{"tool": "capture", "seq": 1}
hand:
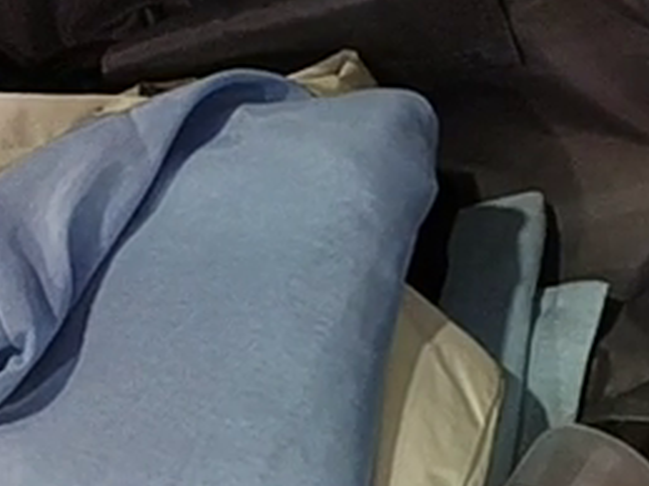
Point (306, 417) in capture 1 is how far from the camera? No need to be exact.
23 centimeters
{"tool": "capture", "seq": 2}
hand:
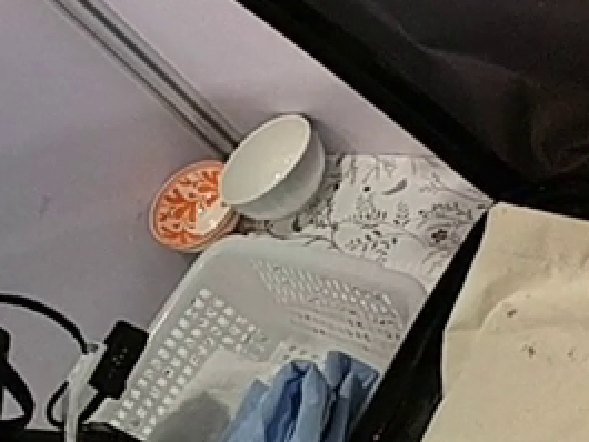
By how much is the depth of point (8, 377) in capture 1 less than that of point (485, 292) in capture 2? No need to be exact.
14 centimeters
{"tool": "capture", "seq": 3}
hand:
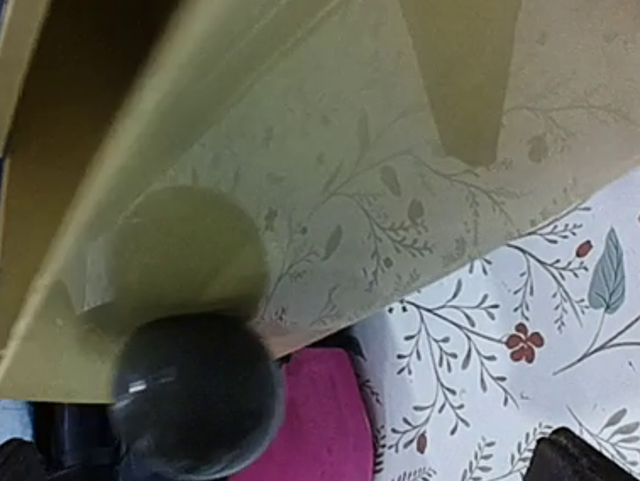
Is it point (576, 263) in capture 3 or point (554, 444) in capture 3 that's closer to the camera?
Point (554, 444) in capture 3
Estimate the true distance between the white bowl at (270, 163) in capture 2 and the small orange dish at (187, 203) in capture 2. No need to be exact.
15 centimeters
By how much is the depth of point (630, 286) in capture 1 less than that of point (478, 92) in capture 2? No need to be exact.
16 centimeters
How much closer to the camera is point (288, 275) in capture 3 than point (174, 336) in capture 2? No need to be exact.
54 centimeters
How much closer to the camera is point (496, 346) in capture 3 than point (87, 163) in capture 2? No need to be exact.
57 centimeters
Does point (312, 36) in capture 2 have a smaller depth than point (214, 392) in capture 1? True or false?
False
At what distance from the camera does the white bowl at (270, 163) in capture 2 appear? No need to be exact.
77 centimeters
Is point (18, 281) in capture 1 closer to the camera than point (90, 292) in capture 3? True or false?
False
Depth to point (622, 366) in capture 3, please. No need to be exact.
20 centimeters
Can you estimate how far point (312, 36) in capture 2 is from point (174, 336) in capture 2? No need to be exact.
30 centimeters
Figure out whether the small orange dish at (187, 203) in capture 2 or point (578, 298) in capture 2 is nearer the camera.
Point (578, 298) in capture 2
